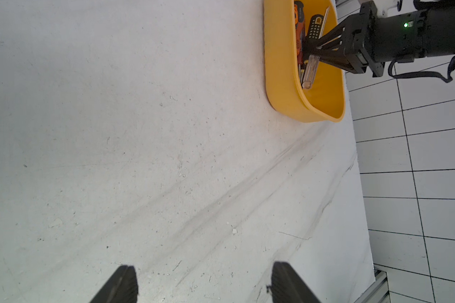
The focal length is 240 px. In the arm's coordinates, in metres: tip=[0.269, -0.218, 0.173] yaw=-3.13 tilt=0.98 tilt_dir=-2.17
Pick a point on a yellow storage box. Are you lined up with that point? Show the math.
Yellow storage box: pixel (287, 94)
Spot straight below the gripper: (79, 237)
Offset right in the picture: about 0.279 m
Offset up in the picture: about 0.189 m
Picture right, in the arm's axes = (cos(yaw), sin(yaw)) = (cos(-3.13), sin(-3.13)) = (-1.000, -0.012)
Picture up, in the arm's axes = (-sin(yaw), cos(yaw)) = (0.012, -1.000)
Move = offset right * picture right + offset up * picture up = 0.279 * (-1.000, -0.012) + 0.189 * (0.012, -1.000) = (-0.277, -0.192) m
New position = tip + move = (0.269, -0.218) + (-0.277, -0.192) = (-0.008, -0.410) m
Length of the move = sqrt((-0.277)^2 + (-0.192)^2) = 0.337 m
Lined up (within 0.02 m)? 0.337 >= 0.02, so no
